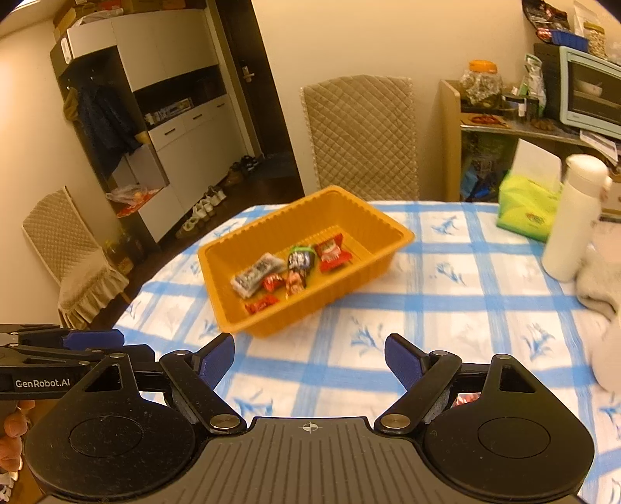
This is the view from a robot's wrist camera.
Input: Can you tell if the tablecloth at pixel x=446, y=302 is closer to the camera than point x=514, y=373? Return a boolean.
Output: false
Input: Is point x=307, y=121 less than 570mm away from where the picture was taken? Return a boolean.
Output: false
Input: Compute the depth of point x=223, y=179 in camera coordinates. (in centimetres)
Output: The depth is 273.1cm.
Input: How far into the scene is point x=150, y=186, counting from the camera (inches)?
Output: I'd estimate 82.2in.
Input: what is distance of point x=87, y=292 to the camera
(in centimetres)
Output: The camera is 134.1cm from point x=87, y=292.
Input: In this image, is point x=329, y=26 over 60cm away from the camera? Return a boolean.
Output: true
